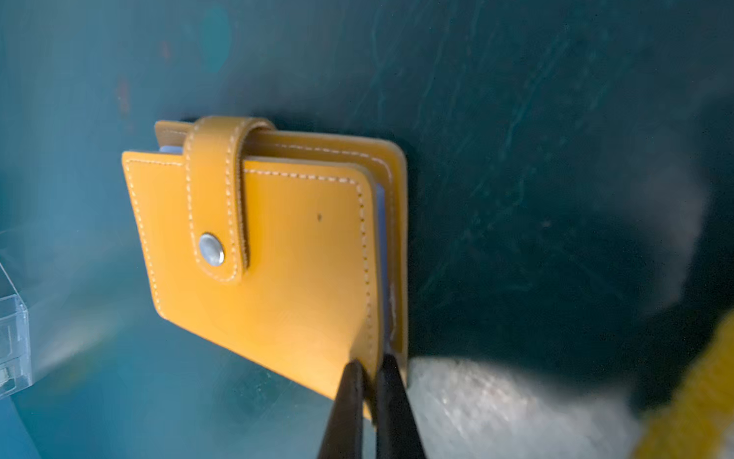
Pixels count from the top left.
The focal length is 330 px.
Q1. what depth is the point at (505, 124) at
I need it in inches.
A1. 2.8 in

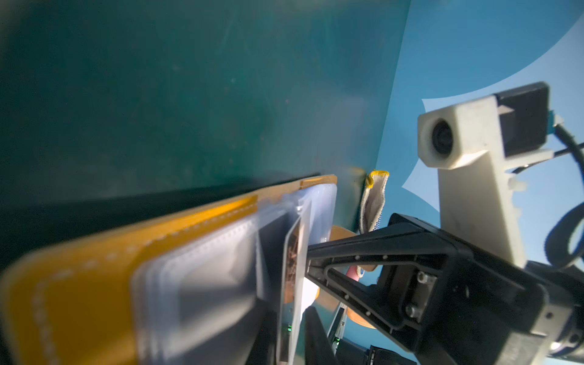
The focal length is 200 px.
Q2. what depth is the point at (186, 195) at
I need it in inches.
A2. 2.1 in

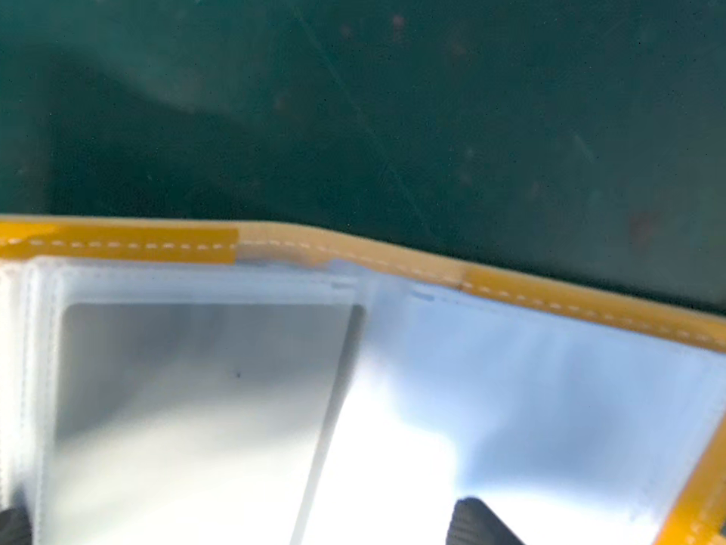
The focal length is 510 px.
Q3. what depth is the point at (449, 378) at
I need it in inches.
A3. 4.1 in

